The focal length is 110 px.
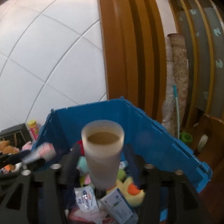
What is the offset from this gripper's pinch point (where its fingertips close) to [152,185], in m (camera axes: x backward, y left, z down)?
(0.074, -0.037, 0.003)

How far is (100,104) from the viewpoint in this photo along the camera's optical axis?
0.58 m

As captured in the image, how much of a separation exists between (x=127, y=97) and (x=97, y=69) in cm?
29.0

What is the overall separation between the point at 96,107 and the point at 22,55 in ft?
2.21

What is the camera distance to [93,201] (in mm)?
257

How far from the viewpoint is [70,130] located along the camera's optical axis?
0.57 meters

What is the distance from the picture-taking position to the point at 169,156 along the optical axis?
24.9 cm

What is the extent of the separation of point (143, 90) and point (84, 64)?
0.44 metres

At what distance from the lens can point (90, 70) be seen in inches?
27.48

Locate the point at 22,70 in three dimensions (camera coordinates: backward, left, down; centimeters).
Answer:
(-51.3, 63.3, -31.7)

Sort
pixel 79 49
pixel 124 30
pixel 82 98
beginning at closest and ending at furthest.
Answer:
pixel 124 30 → pixel 79 49 → pixel 82 98

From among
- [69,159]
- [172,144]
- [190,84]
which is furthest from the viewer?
[190,84]

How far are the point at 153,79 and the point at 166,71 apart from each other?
14.8cm

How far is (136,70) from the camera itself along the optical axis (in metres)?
0.64

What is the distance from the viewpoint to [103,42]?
0.55 metres

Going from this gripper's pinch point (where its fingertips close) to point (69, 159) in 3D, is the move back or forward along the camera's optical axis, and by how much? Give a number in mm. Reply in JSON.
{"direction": "back", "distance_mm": 46}

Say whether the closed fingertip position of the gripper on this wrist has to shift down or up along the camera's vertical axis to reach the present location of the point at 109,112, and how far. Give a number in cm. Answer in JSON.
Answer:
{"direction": "up", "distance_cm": 4.1}

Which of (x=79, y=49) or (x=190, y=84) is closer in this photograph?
(x=79, y=49)

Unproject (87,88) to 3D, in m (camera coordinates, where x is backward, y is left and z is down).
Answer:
(-0.738, 0.174, -0.173)

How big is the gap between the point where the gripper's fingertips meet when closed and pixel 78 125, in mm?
484

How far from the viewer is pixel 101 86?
766mm

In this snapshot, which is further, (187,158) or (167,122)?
(167,122)

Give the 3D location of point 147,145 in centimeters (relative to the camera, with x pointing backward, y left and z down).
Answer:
(-35.6, -13.2, 11.8)

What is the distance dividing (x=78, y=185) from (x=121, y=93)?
59.6 centimetres

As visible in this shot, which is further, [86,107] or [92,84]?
[92,84]

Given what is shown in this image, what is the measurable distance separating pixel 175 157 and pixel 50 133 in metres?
0.45

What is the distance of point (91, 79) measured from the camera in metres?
0.72
